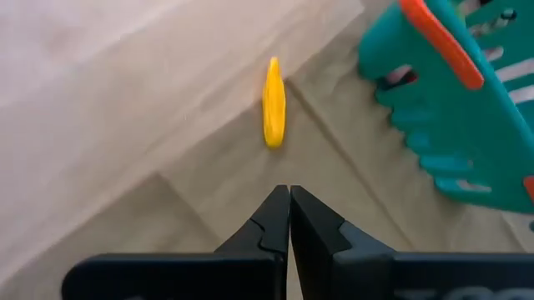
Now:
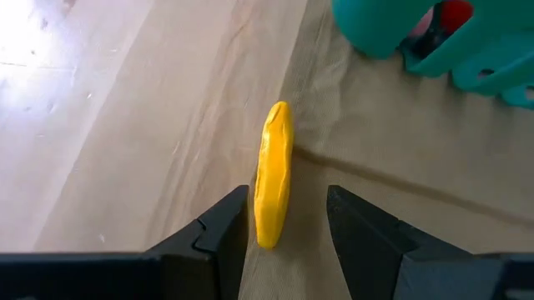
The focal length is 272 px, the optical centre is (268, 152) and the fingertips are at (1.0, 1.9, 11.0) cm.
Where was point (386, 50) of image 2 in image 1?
[373, 76]
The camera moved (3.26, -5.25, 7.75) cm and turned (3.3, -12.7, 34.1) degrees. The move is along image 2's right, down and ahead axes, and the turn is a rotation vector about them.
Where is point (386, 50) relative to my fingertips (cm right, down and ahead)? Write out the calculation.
Match in image 1: (373, 76)
Lens distortion: small
With the camera's turn undone = (373, 76) rotated by (-3.3, 12.7, -34.1) degrees = (379, 19)
Parallax in y = 19 - 50 = -31 px
Pixels from centre = 19 - 152 = -133 px
Depth = (focal length × move down - pixels from centre × move ahead) / parallax = (272 × (-5.25) - (-133) × 7.75) / (-31) = (-1428 - (-1030.75)) / (-31) = -397.25 / (-31) = 12.8 cm
Right of the camera = (x - centre x) × depth / focal length = (386 - 268) × 12.8 / 272 = 5.6 cm
Down from the camera = (y - centre y) × depth / focal length = (50 - 152) × 12.8 / 272 = -4.8 cm
From the fingertips = (right, down, depth) - fingertips = (5.6, -4.8, 12.8) - (1.0, 1.9, 11.0) = (4.6, -6.7, 1.8) cm
Between the fingers? no
